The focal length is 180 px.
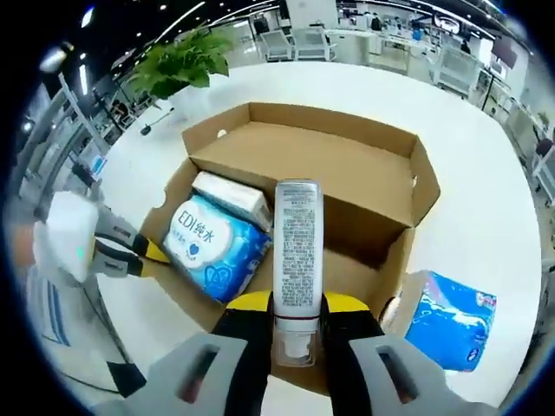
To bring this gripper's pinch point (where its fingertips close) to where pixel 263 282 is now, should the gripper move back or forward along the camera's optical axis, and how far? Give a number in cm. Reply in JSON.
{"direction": "forward", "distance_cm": 8.6}

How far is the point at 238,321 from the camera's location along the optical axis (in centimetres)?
7.0

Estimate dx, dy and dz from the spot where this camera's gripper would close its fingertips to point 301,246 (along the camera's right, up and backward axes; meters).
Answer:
(-0.006, 0.036, 0.029)

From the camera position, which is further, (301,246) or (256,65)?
(256,65)

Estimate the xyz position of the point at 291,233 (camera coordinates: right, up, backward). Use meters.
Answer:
(0.000, -0.012, -0.100)

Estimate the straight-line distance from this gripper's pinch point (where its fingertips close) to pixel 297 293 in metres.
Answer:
0.04

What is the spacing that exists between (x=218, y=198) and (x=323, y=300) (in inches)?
6.86

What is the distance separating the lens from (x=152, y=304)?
22.0 cm

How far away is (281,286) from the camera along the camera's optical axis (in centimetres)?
9.6

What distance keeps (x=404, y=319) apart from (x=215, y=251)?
207 mm

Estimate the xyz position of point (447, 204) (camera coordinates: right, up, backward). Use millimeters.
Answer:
(258, 11, -219)

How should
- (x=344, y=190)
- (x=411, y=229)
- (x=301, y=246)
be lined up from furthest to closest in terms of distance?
1. (x=344, y=190)
2. (x=411, y=229)
3. (x=301, y=246)

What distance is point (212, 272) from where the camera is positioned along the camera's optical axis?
0.18 m

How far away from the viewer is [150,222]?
0.642ft

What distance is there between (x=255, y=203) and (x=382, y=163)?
0.16 m

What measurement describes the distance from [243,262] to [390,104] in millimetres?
500

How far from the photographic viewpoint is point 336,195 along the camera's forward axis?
0.15 metres

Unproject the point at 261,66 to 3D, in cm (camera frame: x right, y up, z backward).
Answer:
(-15.8, 77.9, -74.0)

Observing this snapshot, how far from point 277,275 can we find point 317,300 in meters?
0.03

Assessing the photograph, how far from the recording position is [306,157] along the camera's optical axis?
0.21 meters

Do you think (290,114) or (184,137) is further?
(290,114)

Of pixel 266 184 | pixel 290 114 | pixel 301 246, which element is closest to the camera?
pixel 301 246

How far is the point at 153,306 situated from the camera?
0.717 feet

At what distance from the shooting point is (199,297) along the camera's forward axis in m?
0.18

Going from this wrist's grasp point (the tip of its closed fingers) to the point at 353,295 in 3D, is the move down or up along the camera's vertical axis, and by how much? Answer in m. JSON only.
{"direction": "down", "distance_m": 0.041}

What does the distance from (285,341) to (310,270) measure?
0.165 ft

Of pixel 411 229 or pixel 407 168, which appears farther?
pixel 407 168
